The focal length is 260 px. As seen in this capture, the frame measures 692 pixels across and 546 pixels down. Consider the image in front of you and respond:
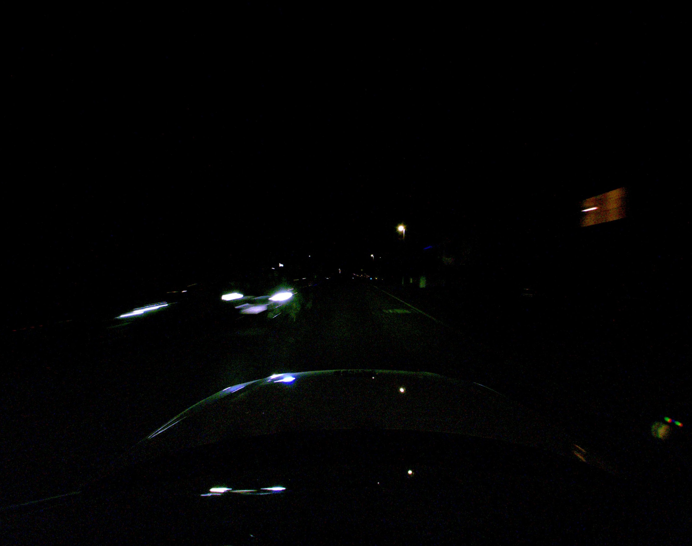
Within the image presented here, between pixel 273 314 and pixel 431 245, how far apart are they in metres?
24.2

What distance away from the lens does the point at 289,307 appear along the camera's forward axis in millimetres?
7716

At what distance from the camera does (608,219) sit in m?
9.90

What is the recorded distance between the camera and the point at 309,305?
10970 mm

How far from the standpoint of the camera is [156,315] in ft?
20.0

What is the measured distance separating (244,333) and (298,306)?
2080mm

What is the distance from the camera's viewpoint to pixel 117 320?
515 cm

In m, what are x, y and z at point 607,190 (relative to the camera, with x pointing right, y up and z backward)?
(9.81, 3.05, -9.88)

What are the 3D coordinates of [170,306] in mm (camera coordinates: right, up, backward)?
(-4596, -890, -6585)

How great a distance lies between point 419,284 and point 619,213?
17.2m

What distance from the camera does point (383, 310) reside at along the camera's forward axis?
10.2m

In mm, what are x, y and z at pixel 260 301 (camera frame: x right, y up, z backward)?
(-2633, -870, -7564)

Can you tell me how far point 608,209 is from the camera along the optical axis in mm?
9889

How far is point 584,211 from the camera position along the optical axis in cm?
1251

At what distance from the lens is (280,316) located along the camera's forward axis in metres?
7.83
